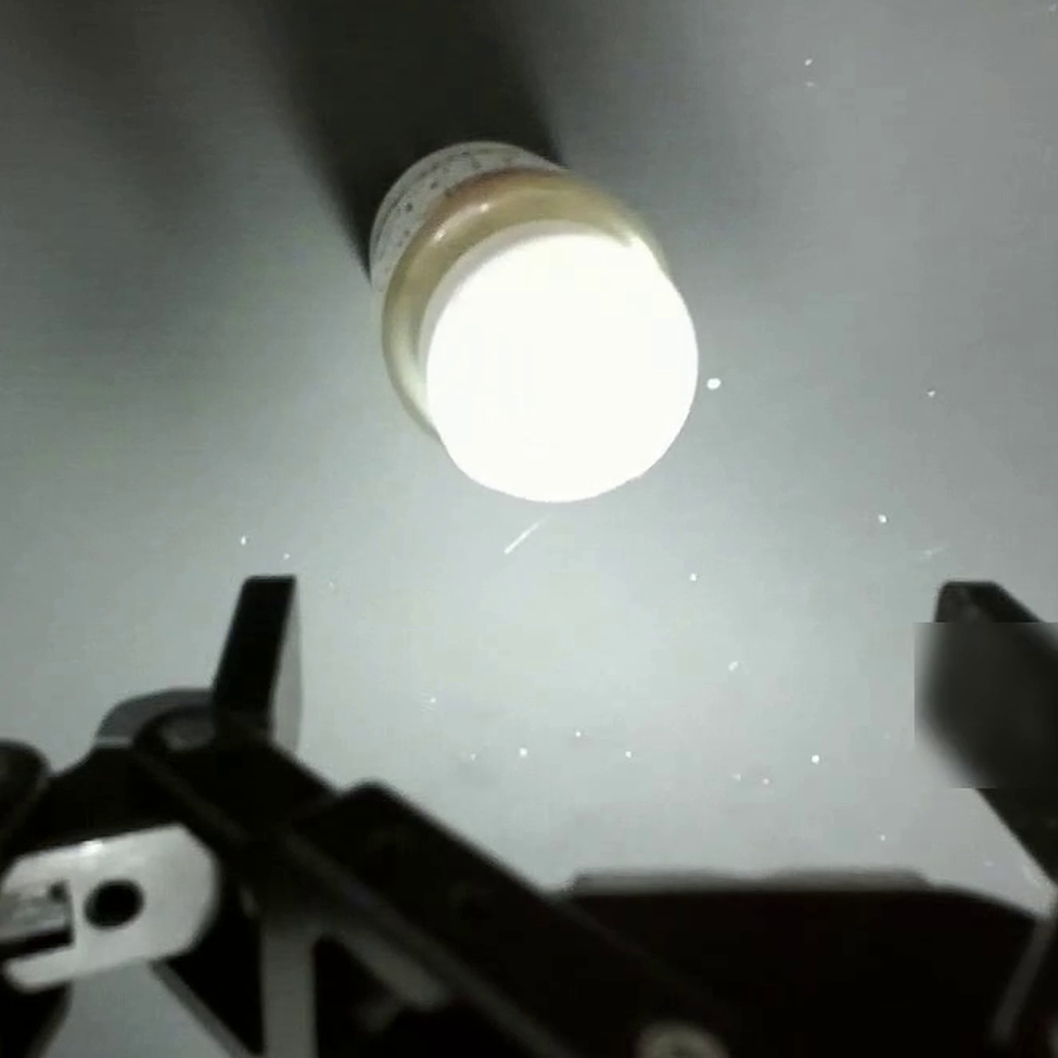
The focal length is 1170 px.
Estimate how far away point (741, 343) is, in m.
0.286
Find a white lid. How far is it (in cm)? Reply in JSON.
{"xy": [556, 345], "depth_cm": 16.8}
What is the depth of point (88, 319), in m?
0.273
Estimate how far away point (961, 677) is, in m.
0.153
